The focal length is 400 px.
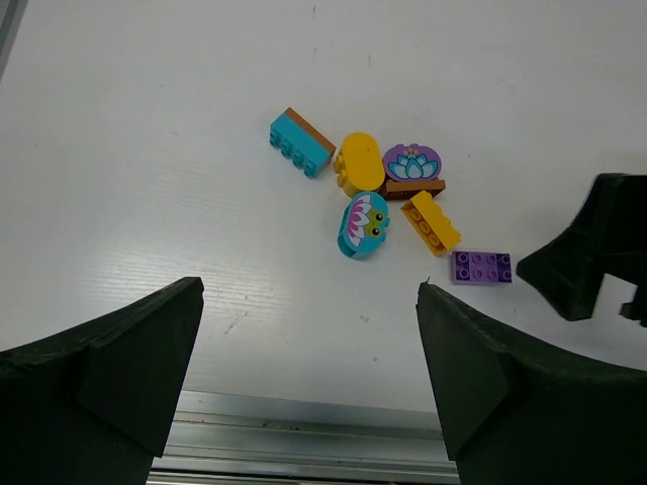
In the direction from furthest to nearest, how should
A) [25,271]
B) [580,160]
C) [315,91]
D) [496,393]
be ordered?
[580,160], [315,91], [25,271], [496,393]

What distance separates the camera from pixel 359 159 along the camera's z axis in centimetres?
39.3

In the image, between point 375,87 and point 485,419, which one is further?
point 375,87

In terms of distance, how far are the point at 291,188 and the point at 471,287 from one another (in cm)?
21.5

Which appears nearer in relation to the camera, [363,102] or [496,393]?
[496,393]

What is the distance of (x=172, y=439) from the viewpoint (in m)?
0.35

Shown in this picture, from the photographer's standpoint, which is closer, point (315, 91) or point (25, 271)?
point (25, 271)

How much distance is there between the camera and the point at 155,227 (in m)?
0.38

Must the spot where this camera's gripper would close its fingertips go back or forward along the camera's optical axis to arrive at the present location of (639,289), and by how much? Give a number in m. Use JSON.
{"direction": "forward", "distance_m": 0.102}

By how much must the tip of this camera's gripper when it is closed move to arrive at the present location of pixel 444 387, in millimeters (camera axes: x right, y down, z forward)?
(42, 25, -33)

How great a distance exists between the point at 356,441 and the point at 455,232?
22.2 centimetres

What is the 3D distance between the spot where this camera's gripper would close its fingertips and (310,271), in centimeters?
24.5

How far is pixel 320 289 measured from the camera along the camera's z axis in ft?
1.29

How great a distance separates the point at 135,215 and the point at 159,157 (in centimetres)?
6.4

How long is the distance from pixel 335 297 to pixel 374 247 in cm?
6.4

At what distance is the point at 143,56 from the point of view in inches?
16.31

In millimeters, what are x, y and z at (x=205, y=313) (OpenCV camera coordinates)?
(-110, 63, 371)

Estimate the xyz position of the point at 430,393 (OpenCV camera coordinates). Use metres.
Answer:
(0.104, 0.145, 0.388)

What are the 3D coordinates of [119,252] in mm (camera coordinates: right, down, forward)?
(-191, 6, 370)

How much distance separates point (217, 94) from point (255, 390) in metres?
0.30

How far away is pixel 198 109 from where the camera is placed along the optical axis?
411 mm

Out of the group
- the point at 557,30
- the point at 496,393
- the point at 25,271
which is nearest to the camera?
the point at 496,393

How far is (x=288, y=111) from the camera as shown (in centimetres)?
39.2

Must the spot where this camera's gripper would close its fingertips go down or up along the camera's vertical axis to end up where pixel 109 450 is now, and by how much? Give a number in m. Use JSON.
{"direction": "down", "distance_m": 0.029}

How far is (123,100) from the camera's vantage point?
40.1 cm

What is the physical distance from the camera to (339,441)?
370 millimetres

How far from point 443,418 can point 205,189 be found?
0.34m
